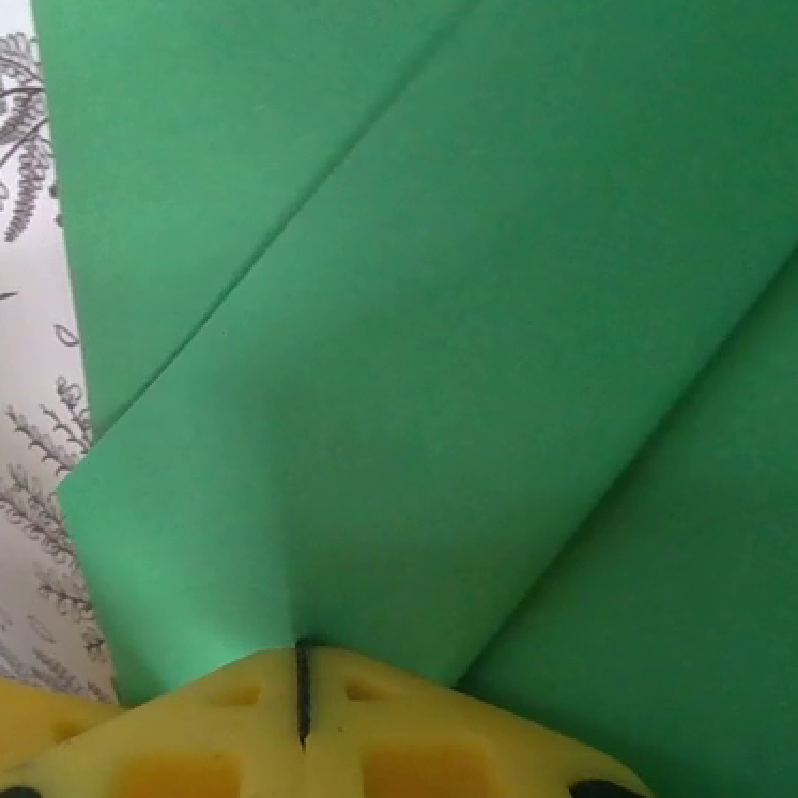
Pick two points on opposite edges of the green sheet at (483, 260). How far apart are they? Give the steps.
Actual size ≈ 3.0 cm
Opposite edges: (345, 152), (669, 405)
Size in the image = √((669 - 345)² + (405 - 152)²) = 411 px
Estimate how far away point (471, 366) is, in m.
0.065
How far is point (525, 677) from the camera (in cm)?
7.4
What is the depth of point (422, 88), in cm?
6.0
